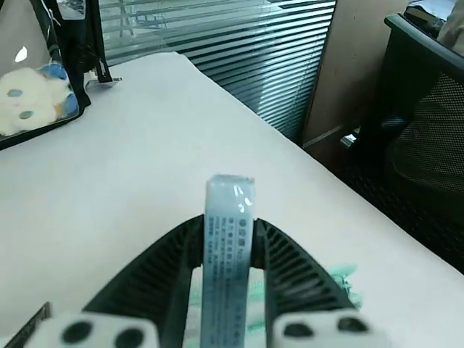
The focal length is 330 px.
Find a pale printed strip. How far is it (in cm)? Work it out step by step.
Position in the image: (229, 210)
Edge pixels: (203, 260), (250, 262)
Size in the image = sqrt((250 - 203)^2 + (262 - 260)^2) = 47 px
Actual size ≈ 1.8 cm
Distance from the camera = focal length * actual size / size in the image = 330 * 1.8 / 47 = 12.6 cm
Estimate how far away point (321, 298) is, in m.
0.09
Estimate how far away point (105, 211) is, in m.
0.40
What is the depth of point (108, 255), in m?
0.36
